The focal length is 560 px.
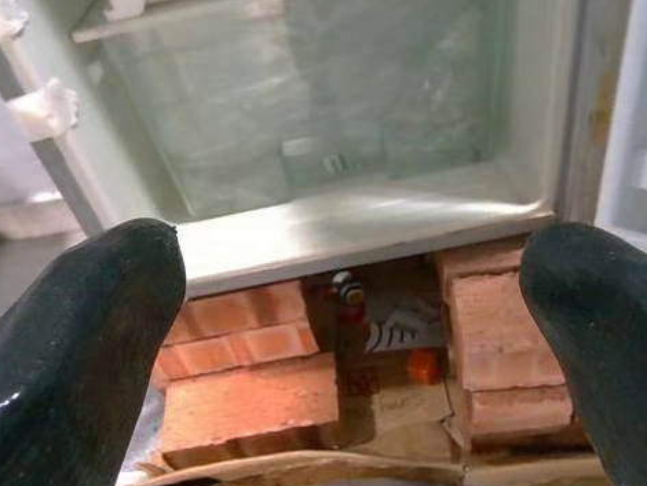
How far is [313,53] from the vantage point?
1.653 feet

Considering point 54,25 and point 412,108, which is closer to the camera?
point 54,25

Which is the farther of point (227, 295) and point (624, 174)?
point (227, 295)

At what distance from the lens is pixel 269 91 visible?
0.527 meters

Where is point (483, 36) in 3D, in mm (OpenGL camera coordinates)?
(147, 190, -505)

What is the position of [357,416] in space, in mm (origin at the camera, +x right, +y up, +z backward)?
(40, -209, -683)

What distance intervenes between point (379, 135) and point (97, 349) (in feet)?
1.734

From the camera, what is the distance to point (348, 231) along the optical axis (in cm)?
56.3

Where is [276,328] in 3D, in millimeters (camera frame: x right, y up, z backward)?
(-55, -97, -646)

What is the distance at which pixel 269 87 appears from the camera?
0.525 m

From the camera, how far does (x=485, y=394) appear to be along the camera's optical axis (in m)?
0.539

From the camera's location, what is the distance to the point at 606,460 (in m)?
0.082

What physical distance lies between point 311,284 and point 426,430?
0.217 meters

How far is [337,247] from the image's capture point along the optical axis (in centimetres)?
55.4

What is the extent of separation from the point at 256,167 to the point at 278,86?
0.096 metres

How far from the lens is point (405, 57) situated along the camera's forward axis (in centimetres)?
51.4

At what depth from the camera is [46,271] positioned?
7.2 cm

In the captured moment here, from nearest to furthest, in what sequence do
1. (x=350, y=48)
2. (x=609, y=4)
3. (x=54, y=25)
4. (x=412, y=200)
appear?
(x=609, y=4) < (x=54, y=25) < (x=350, y=48) < (x=412, y=200)

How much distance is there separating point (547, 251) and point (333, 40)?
0.446 m

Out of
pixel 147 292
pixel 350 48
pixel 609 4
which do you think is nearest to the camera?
pixel 147 292

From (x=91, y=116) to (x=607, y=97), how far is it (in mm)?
405

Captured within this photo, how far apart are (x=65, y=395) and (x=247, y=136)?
51.6 cm

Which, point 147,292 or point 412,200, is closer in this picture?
point 147,292
